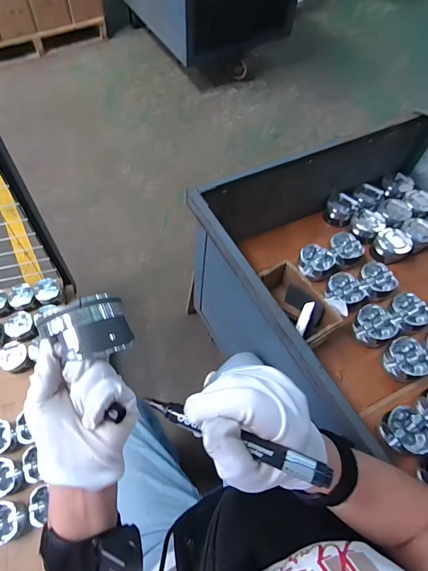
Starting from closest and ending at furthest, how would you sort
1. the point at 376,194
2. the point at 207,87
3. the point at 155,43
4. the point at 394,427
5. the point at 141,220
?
the point at 394,427 → the point at 376,194 → the point at 141,220 → the point at 207,87 → the point at 155,43

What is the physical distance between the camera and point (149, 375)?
1.138m

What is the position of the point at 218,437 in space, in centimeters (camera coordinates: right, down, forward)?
(0.2, 9.8, 21.1)

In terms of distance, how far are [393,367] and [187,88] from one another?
1994mm

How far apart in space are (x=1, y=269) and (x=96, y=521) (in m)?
1.355

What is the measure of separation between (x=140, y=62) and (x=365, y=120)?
1.438m

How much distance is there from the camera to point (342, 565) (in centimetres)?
24.7

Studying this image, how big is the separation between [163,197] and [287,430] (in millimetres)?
1522

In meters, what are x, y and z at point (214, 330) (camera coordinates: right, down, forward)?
(-0.005, 0.143, 1.032)

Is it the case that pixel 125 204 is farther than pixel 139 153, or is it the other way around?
pixel 139 153

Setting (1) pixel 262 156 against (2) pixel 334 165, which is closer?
(2) pixel 334 165

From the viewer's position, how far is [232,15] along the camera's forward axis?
1864 millimetres

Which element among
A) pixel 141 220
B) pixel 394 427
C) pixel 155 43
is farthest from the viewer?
pixel 155 43

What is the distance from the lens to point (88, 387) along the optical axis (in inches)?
10.83

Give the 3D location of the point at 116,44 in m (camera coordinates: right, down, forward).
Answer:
(-0.677, -1.614, 2.317)

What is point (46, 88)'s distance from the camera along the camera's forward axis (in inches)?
83.90

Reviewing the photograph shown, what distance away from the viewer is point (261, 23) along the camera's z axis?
1944mm

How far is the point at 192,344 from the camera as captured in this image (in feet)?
4.395

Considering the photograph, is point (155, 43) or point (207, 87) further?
point (155, 43)

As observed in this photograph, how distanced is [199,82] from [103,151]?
0.707 metres

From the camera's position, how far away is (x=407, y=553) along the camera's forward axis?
31.9 cm

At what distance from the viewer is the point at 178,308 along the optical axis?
1338 millimetres

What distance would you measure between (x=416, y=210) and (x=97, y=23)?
2.353 m
